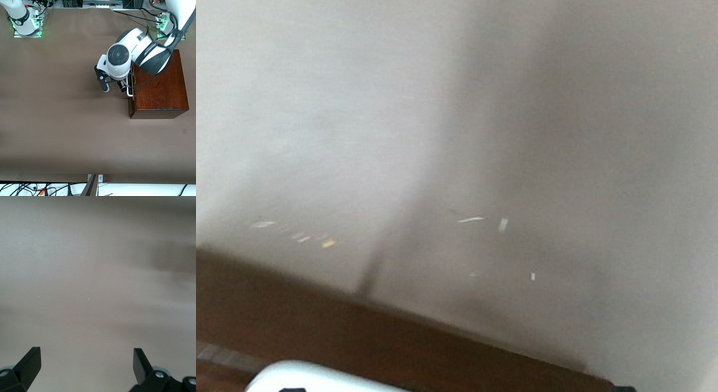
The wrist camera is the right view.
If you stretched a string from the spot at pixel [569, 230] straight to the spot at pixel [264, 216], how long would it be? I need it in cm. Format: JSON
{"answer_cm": 21.3}
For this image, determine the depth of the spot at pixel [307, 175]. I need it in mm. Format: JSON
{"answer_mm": 347}
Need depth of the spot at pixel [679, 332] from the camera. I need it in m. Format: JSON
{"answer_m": 0.398}
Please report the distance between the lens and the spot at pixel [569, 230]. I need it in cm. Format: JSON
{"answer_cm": 37.0}
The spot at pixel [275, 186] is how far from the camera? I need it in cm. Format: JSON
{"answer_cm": 34.7}
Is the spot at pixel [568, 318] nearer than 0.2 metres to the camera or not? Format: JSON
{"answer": false}
